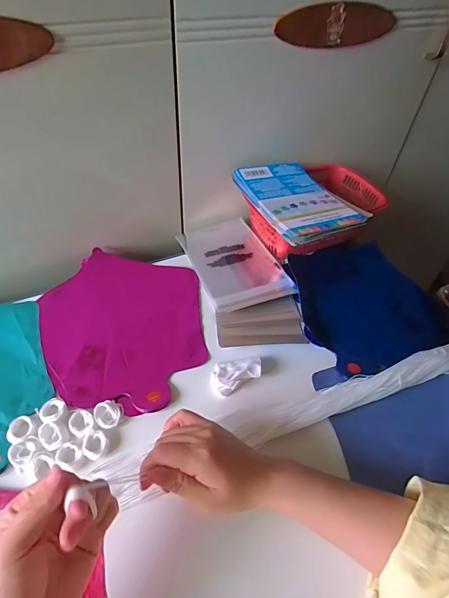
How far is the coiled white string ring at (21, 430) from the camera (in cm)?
36.4
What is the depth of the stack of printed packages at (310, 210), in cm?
51.5
